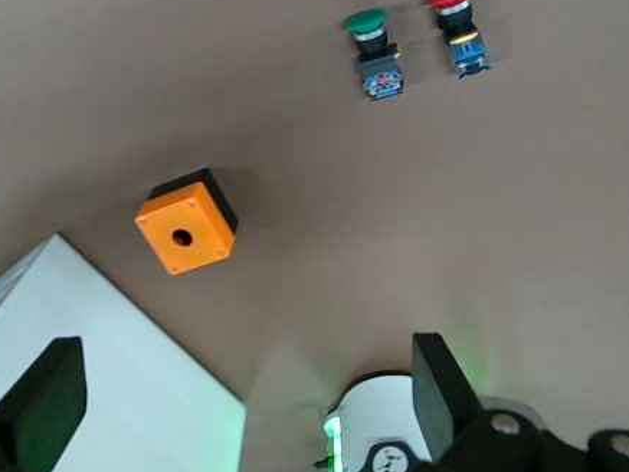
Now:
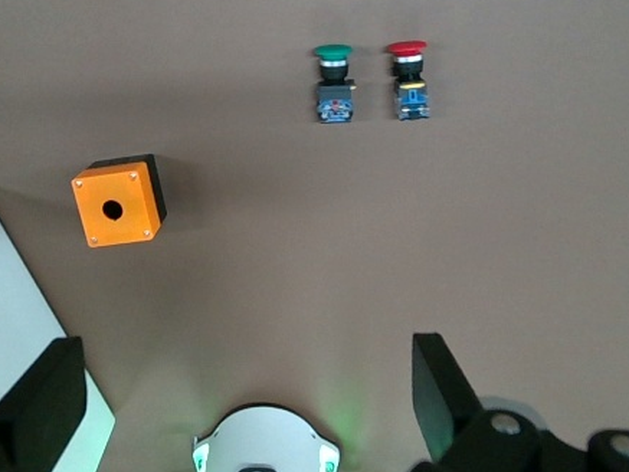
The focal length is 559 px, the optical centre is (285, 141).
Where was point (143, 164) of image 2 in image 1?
[199, 184]
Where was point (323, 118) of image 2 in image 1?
[372, 95]
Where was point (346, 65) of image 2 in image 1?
[383, 33]
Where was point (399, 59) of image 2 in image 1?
[443, 11]
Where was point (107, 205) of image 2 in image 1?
[175, 234]
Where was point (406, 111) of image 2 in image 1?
[463, 66]
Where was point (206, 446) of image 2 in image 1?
[336, 419]
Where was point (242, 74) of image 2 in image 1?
[274, 67]
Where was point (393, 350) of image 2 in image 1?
[504, 302]
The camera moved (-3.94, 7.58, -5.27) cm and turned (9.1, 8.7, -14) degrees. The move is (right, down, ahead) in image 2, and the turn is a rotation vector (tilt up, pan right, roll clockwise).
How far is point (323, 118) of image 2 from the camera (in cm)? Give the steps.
In image 1: (372, 95)
Lens distortion: small
With the camera's turn undone = (372, 95) rotated by (-9.1, -8.7, 14) degrees = (285, 195)
Parallax in y = 195 - 118 = 77 px
Pixels from centre = 195 - 141 = 54 px
Depth = (focal length * move down - pixels from centre * move ahead) / parallax = (559 * 7.58 - 54 * (-5.27)) / 77 = (4237.22 - (-284.58)) / 77 = 4521.8 / 77 = 58.7 cm
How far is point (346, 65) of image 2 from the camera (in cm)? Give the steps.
In image 1: (383, 33)
Lens distortion: small
With the camera's turn undone = (383, 33) rotated by (-9.1, -8.7, 14) degrees = (309, 139)
Parallax in y = 139 - 65 = 74 px
Pixels from centre = 139 - 141 = -2 px
Depth = (focal length * move down - pixels from centre * move ahead) / parallax = (559 * 7.58 - (-2) * (-5.27)) / 74 = (4237.22 - 10.54) / 74 = 4226.68 / 74 = 57.1 cm
